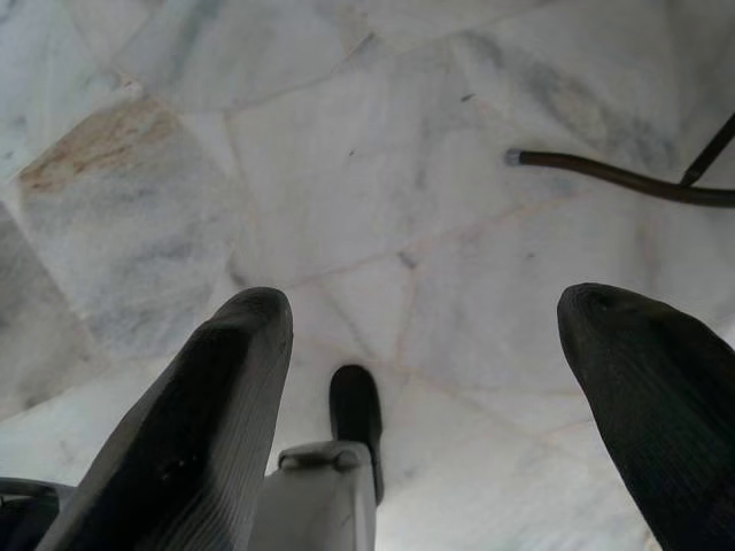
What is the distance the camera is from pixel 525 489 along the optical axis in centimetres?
63.1

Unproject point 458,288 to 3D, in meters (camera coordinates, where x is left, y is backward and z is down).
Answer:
(-0.133, -0.683, 0.022)

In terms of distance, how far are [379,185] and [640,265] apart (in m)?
0.405

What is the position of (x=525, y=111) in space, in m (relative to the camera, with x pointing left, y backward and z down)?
(-0.252, -0.740, -0.260)

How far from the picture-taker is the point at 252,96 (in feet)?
2.519

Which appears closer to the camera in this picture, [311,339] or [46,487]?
[46,487]

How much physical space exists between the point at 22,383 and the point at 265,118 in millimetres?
563

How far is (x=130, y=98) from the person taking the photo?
0.790 m

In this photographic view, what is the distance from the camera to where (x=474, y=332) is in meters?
0.669

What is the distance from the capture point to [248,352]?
7.0 cm

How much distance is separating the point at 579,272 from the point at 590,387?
64.5 centimetres

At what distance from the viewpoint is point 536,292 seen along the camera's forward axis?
2.210ft

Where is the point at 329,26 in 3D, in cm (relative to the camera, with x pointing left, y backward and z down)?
(6.8, -78.7, -42.3)

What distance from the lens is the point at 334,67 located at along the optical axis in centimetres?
77.0

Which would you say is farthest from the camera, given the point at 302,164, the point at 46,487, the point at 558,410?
the point at 302,164

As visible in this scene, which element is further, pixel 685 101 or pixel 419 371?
pixel 685 101

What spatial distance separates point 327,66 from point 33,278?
0.591 metres

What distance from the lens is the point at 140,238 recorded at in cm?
73.6

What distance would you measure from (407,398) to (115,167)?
0.604 meters

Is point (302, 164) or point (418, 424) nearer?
point (418, 424)

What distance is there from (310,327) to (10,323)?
0.485 m

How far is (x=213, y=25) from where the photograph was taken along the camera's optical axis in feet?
2.648

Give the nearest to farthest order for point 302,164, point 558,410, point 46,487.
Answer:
point 46,487 < point 558,410 < point 302,164
